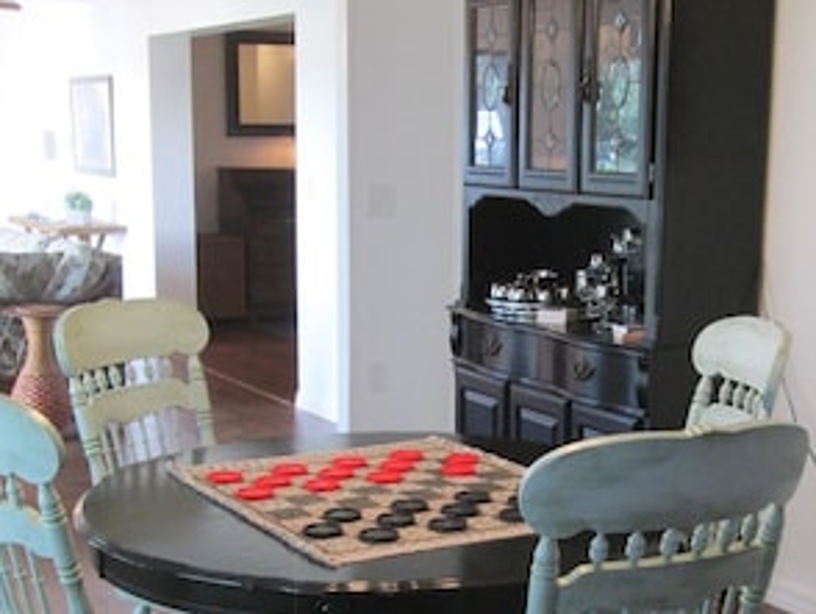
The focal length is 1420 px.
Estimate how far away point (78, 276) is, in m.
6.496
